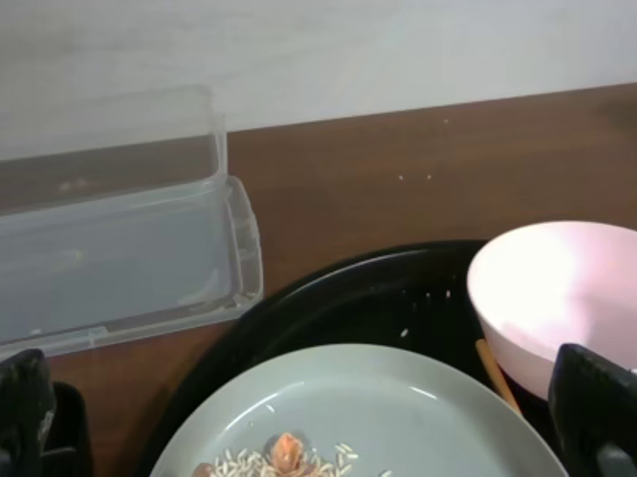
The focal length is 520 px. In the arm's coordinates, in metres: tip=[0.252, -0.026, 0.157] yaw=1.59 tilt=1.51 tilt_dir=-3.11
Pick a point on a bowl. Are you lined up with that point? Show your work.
Bowl: pixel (598, 305)
Where the gripper would land, going straight down: below the picture
Offset right in the picture ~ 0.171 m
Offset up in the picture ~ 0.177 m
Picture right, in the arm's axes = (cos(yaw), sin(yaw)) = (cos(1.59), sin(1.59)) = (-0.019, 1.000)
Picture up, in the arm's axes = (-sin(yaw), cos(yaw)) = (-1.000, -0.019)
Move = offset right * picture right + offset up * picture up = 0.171 * (-0.019, 1.000) + 0.177 * (-1.000, -0.019) = (-0.180, 0.168) m
New position = tip + move = (0.252, -0.026) + (-0.180, 0.168) = (0.072, 0.142) m
Length of the move = sqrt((-0.180)**2 + 0.168**2) = 0.246 m
Lined up (within 0.02 m)? 0.246 >= 0.02, so no
